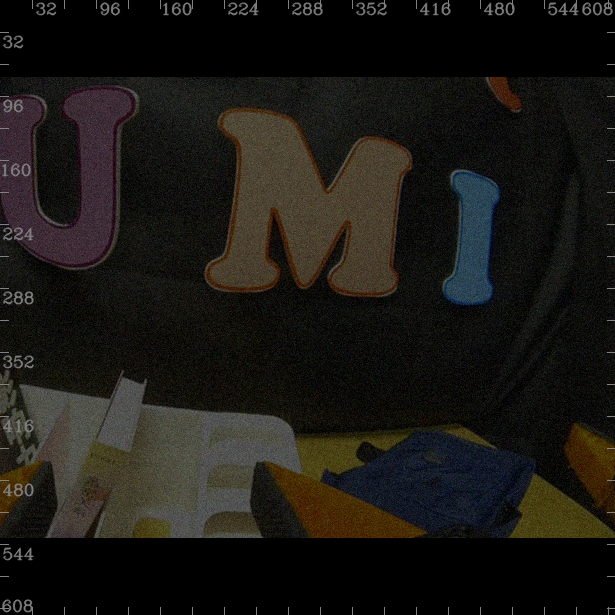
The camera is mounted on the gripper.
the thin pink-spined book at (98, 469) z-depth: 24.0 centimetres
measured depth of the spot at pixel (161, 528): 40.7 centimetres
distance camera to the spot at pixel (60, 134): 43.7 centimetres
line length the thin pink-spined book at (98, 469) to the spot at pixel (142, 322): 36.6 centimetres
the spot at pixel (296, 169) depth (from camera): 56.4 centimetres
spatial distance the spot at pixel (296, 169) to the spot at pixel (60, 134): 36.7 centimetres
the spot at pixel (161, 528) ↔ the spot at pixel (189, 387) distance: 29.0 centimetres
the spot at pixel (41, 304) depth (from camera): 50.6 centimetres
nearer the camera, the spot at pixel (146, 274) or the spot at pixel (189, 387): the spot at pixel (146, 274)
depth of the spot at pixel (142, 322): 56.9 centimetres
